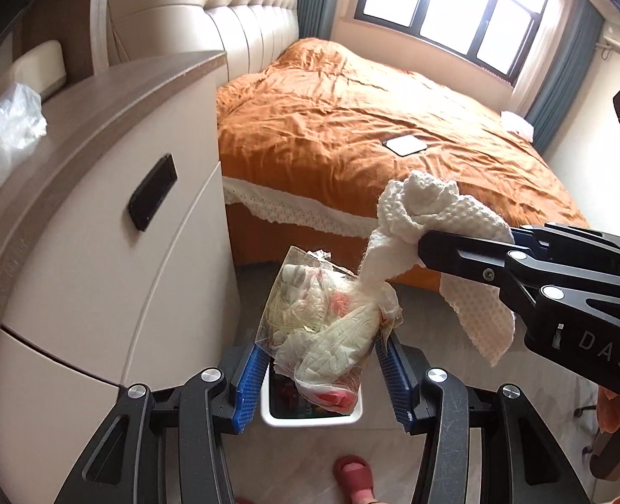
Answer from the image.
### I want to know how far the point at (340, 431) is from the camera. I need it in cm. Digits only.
65.9

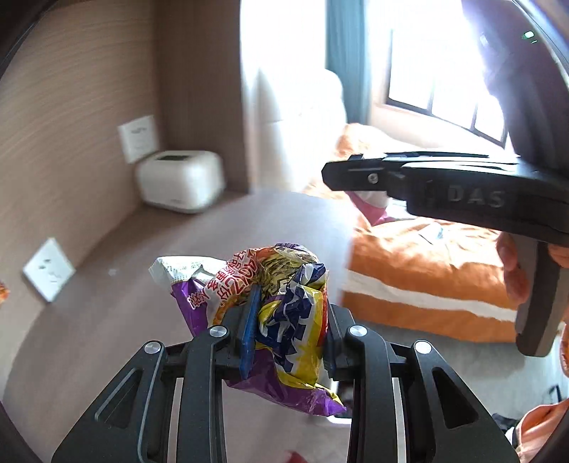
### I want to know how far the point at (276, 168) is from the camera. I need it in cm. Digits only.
64.6

